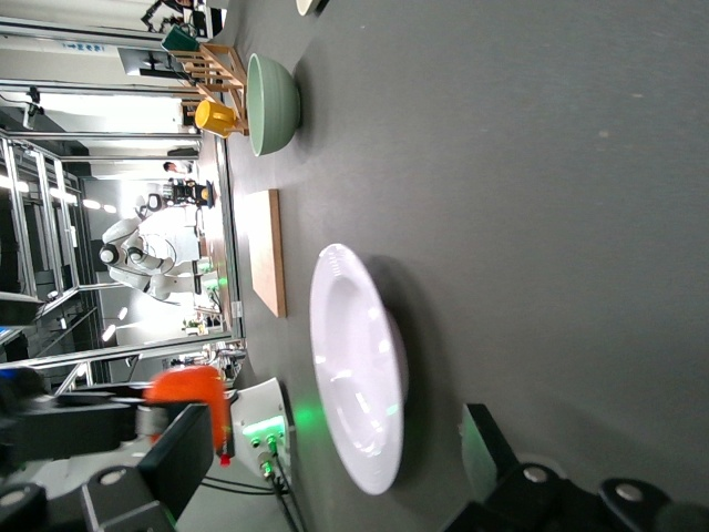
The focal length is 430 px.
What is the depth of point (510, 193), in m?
0.224
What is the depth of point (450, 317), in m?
0.286
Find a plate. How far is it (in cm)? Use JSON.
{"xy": [355, 366], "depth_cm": 43.6}
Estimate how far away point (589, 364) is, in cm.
18.8
